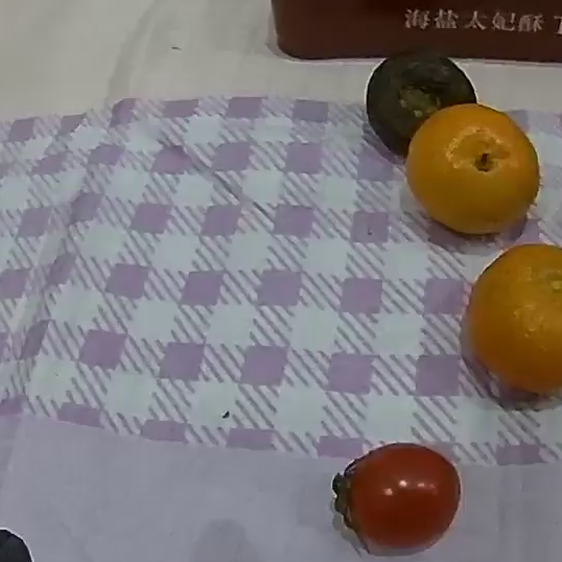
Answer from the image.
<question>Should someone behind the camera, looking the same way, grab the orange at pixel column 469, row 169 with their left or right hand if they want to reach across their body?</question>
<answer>left</answer>
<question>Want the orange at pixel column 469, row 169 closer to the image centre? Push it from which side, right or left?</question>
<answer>right</answer>
